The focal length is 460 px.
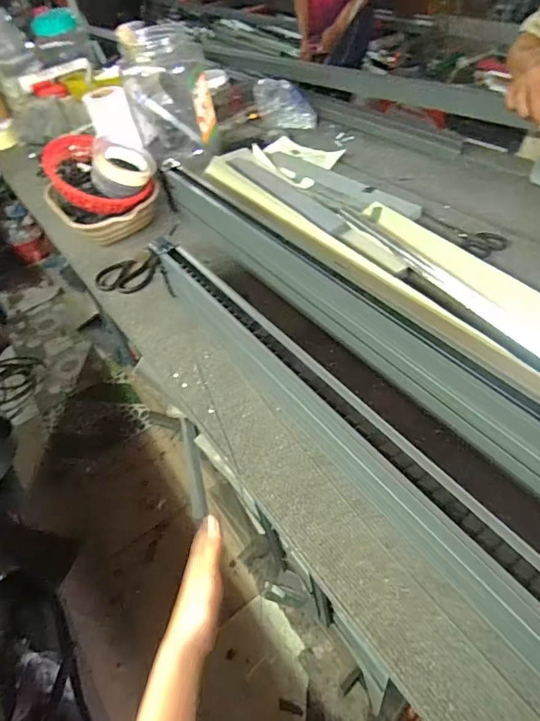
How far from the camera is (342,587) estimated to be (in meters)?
0.442

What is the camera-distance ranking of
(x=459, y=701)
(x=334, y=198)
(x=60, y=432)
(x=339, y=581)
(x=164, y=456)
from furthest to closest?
(x=60, y=432) > (x=164, y=456) > (x=334, y=198) > (x=339, y=581) > (x=459, y=701)

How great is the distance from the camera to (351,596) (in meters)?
0.436

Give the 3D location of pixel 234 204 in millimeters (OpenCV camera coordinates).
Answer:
(-64, -280, 826)

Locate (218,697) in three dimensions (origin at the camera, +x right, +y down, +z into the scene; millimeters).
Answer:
(-150, 987, 1350)

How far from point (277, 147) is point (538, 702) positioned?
115.6 centimetres

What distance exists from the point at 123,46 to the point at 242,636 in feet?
5.325

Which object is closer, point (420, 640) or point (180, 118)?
point (420, 640)

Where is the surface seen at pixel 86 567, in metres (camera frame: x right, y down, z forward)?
(-0.643, 0.725, 1.619)

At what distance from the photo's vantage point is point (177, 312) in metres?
0.774

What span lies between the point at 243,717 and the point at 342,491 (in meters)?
1.184

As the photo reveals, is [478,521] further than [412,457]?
No

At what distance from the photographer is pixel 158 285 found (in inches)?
33.31

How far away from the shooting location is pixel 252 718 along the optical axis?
1300mm

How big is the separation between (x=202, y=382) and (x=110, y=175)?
0.518m

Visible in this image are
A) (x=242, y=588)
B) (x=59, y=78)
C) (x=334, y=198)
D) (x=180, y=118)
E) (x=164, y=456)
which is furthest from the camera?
(x=164, y=456)

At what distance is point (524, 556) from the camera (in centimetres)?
34.6

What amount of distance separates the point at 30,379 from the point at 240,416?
2353mm

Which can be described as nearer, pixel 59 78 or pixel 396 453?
pixel 396 453

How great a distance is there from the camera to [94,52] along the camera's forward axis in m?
1.847

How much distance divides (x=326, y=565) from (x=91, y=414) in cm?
201.1

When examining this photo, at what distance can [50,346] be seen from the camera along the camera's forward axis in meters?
2.683

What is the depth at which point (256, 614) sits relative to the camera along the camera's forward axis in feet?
4.770
